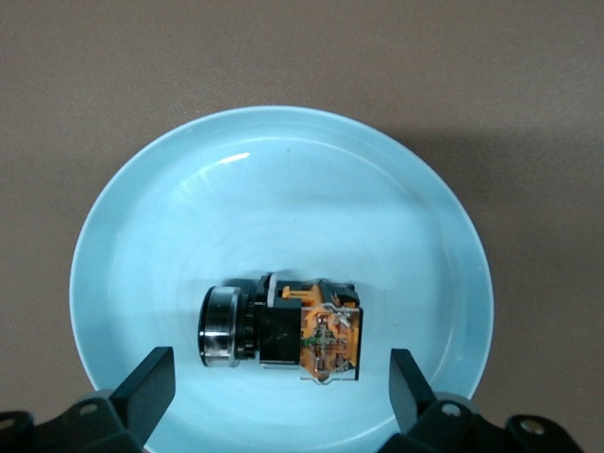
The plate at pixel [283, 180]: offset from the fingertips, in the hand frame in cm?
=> 0.1 cm to the right, then 8.4 cm up, then 0.4 cm forward
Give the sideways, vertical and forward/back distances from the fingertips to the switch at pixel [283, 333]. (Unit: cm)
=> 0.2 cm to the right, then 2.1 cm up, then 1.3 cm back
